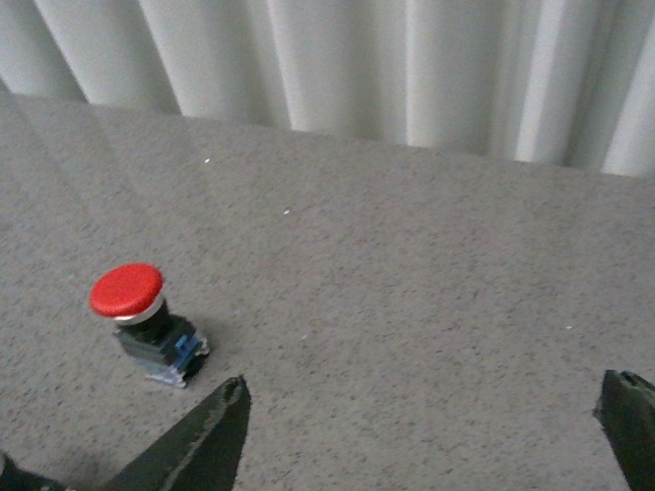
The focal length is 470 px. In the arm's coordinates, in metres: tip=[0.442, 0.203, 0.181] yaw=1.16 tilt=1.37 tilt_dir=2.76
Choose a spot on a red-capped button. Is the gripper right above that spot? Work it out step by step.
Red-capped button: pixel (128, 290)
Going straight down, the gripper lands: below the picture
Gap right in the picture ≈ -0.153 m
Gap up in the picture ≈ 0.128 m
Picture right, in the arm's axes = (cos(yaw), sin(yaw)) = (cos(1.16), sin(1.16)) = (0.399, 0.917)
Picture up, in the arm's axes = (-sin(yaw), cos(yaw)) = (-0.917, 0.399)
Move = gap right × picture right + gap up × picture up = -0.153 × (0.399, 0.917) + 0.128 × (-0.917, 0.399) = (-0.178, -0.089) m
New position = tip + move = (0.442, 0.203) + (-0.178, -0.089) = (0.264, 0.114) m
Length of the move = √((-0.178)² + (-0.089)²) = 0.199 m
Lined up (within 0.02 m)? 0.199 ≥ 0.02, so no
